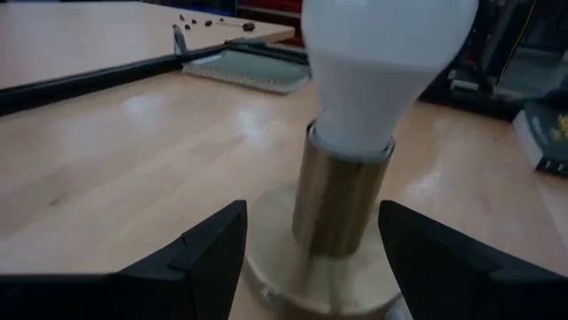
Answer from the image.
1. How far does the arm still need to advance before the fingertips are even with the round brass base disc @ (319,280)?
17 mm
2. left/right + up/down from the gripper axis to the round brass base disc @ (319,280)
7 mm to the right; 48 mm down
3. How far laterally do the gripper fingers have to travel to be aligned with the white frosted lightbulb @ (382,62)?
21 mm to the right
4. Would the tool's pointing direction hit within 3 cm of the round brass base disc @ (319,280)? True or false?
false
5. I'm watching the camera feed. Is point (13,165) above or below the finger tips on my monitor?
above
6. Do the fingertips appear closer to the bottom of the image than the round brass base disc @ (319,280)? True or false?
false
